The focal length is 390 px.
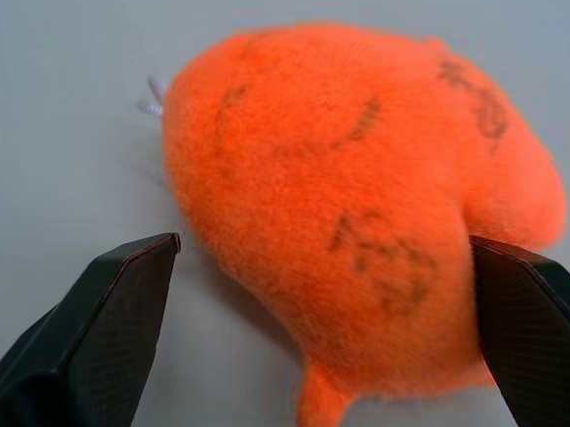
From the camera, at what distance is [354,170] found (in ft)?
0.273

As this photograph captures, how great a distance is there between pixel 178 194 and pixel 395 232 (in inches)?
1.97

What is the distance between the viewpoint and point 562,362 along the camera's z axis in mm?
63

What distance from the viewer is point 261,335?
0.110 m

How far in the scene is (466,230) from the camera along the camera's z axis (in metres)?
0.086

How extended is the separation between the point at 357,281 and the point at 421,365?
2.2cm

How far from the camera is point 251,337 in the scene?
10.9 centimetres

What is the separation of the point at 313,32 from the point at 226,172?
4.0 cm

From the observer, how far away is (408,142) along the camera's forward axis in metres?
0.087

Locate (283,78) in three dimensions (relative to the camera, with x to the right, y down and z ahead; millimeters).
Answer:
(0, -31, 88)

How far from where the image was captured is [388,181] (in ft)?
0.267

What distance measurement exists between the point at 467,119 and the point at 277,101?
0.144 ft

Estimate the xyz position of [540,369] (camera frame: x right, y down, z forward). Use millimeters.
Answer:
(45, 27, 68)

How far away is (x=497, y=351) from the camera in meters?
0.078

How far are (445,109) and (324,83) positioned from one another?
0.093 feet

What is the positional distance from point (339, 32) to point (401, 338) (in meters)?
0.071

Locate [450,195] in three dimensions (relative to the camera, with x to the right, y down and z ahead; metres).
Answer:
(0.038, -0.004, 0.088)

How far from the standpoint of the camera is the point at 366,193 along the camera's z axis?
0.080m
